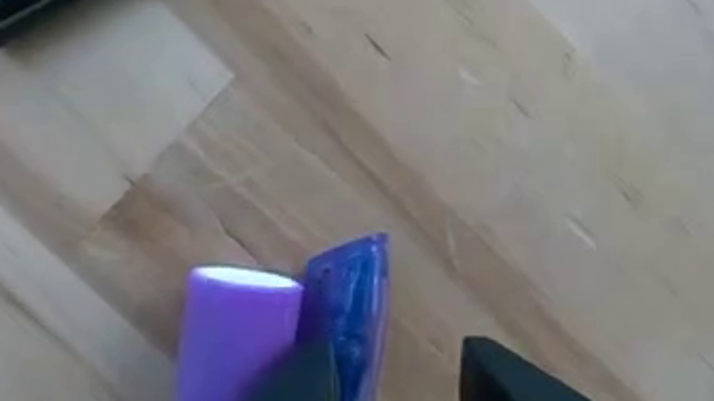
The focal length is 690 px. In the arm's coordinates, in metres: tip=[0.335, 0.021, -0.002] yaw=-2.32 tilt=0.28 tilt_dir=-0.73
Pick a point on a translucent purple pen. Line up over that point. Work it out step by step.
Translucent purple pen: pixel (353, 323)
Spot straight below the gripper: (399, 348)
Gap right in the picture ≈ -0.008 m
Gap up in the picture ≈ 0.007 m
Picture right, in the arm's axes = (cos(yaw), sin(yaw)) = (cos(-2.32), sin(-2.32)) = (-0.681, -0.732)
Picture up, in the arm's axes = (-sin(yaw), cos(yaw)) = (0.732, -0.681)
Move = gap right * picture right + gap up * picture up = -0.008 * (-0.681, -0.732) + 0.007 * (0.732, -0.681) = (0.011, 0.001) m
New position = tip + move = (0.335, 0.021) + (0.011, 0.001) = (0.346, 0.022) m
Length of the move = sqrt(0.011^2 + 0.001^2) = 0.011 m
Lined up before the move (within 0.02 m)? 0.011 < 0.02, so yes
